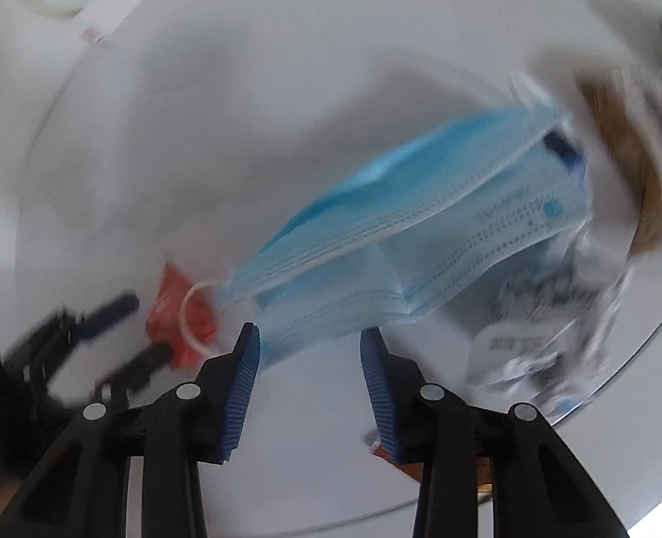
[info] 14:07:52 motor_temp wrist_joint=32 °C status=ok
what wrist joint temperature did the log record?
the log recorded 32 °C for the wrist joint.
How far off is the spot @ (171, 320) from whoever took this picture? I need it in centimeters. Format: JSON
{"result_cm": 16.4}
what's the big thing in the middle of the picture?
a blue disposable face mask
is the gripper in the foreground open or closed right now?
it's open
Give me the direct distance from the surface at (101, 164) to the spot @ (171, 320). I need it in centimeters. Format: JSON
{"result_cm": 22.1}
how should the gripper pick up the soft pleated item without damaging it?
pinch it gently by the folded fabric and avoid tugging on the thin ear loops.
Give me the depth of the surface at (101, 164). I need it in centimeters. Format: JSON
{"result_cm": 25.6}
